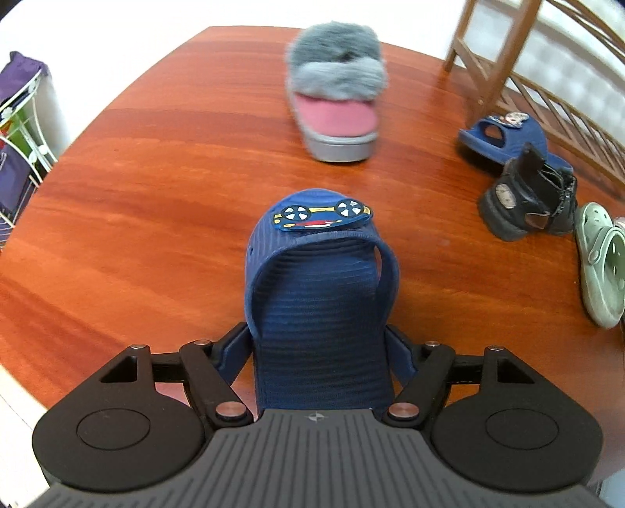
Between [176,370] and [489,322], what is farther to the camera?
[489,322]

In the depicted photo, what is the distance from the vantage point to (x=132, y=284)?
0.193m

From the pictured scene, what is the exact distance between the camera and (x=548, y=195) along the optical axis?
0.618ft

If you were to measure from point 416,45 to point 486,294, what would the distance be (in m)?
0.513

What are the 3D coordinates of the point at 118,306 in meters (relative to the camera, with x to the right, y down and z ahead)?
(-0.152, 0.037, 0.183)

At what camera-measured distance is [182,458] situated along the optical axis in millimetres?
42

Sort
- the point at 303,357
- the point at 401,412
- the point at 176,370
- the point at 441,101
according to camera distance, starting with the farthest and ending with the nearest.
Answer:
the point at 441,101 → the point at 303,357 → the point at 176,370 → the point at 401,412

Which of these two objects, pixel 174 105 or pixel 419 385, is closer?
pixel 419 385

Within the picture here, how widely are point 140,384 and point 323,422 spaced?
5.2cm

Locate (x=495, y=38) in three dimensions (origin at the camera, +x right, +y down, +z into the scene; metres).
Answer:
(0.345, -0.428, 0.372)

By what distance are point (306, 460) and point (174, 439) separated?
2.8cm

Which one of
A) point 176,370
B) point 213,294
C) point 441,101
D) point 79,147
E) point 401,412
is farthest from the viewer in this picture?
point 441,101

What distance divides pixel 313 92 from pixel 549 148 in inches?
16.76

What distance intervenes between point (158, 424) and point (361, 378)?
96mm

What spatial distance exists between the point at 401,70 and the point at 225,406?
50.2cm

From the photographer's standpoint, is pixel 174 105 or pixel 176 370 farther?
pixel 174 105

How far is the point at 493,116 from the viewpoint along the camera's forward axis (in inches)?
10.87

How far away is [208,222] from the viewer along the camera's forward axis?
22.5 cm

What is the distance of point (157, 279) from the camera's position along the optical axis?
197 millimetres

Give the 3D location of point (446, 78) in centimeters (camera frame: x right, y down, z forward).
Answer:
(22.3, -31.4, 40.9)

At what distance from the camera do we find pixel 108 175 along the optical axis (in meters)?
0.242

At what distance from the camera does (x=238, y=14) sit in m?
0.444

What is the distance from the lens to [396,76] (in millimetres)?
379
